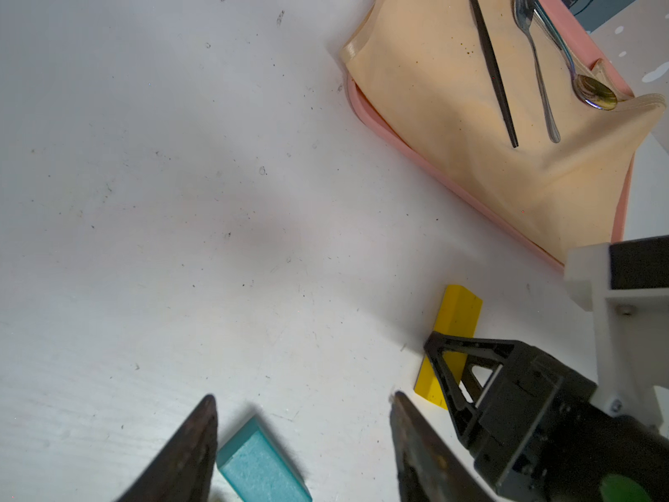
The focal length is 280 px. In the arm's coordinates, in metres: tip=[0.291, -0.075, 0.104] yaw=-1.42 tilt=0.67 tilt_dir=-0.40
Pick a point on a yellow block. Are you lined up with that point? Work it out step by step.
Yellow block: at (460, 309)
Going straight down, the gripper lands at: (244, 342)
Error right in the image ≈ 0.174 m
Error up in the image ≈ 0.014 m
Image right, in the arm's axes = (cos(yaw), sin(yaw)) = (cos(-1.42), sin(-1.42)) = (0.150, -0.989)
Image up, in the arm's axes = (-sin(yaw), cos(yaw)) = (0.989, 0.150)
Move = error right * image right + error up * image up = 0.174 * (0.150, -0.989) + 0.014 * (0.989, 0.150) = (0.040, -0.170) m
Target = tip + move = (0.291, -0.075) + (0.040, -0.170) = (0.331, -0.245) m
Length of the move = sqrt(0.040^2 + (-0.170)^2) = 0.175 m
Lined up (within 0.02 m)? 0.175 >= 0.02, so no
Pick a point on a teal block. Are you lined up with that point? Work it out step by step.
Teal block: at (251, 464)
Going straight down, the gripper lands at: (244, 342)
Error right in the image ≈ 0.002 m
Error up in the image ≈ -0.064 m
Image right, in the arm's axes = (cos(yaw), sin(yaw)) = (cos(-1.42), sin(-1.42)) = (0.150, -0.989)
Image up, in the arm's axes = (-sin(yaw), cos(yaw)) = (0.989, 0.150)
Move = error right * image right + error up * image up = 0.002 * (0.150, -0.989) + (-0.064) * (0.989, 0.150) = (-0.063, -0.012) m
Target = tip + move = (0.291, -0.075) + (-0.063, -0.012) = (0.228, -0.087) m
Length of the move = sqrt((-0.063)^2 + (-0.012)^2) = 0.064 m
Lined up (within 0.02 m)? 0.064 >= 0.02, so no
